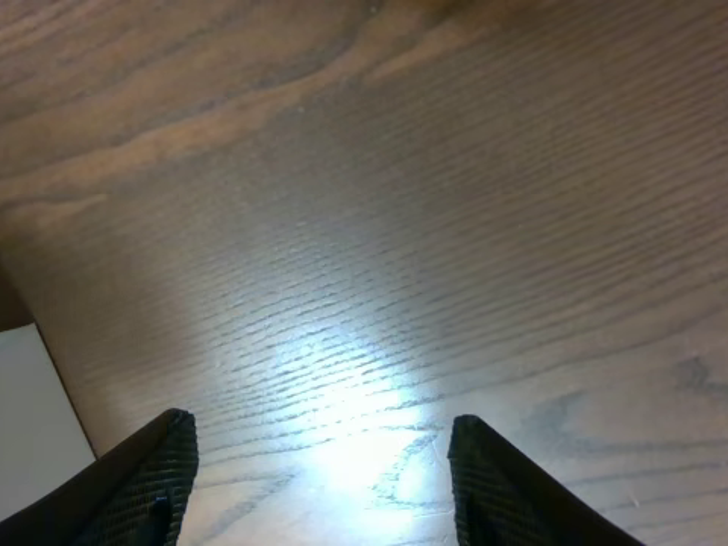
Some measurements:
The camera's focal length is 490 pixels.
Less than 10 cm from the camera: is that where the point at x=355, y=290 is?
no
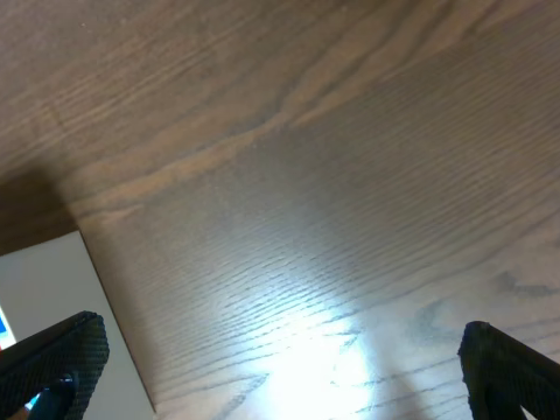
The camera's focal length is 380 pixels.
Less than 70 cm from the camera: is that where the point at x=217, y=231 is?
yes
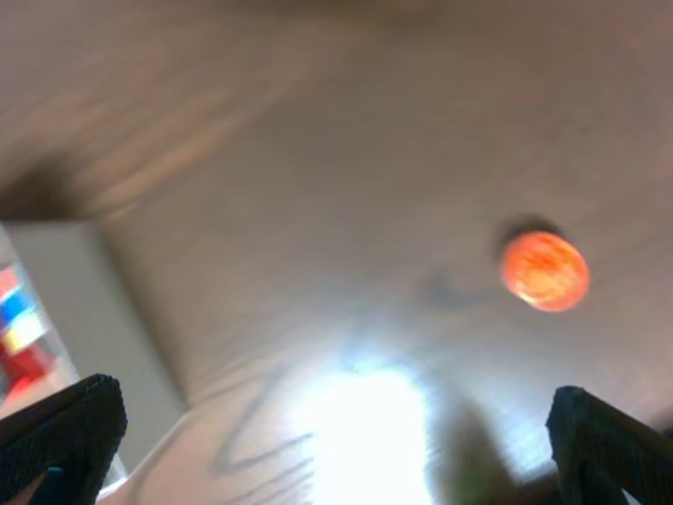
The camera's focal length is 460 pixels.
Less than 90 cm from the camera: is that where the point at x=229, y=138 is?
yes
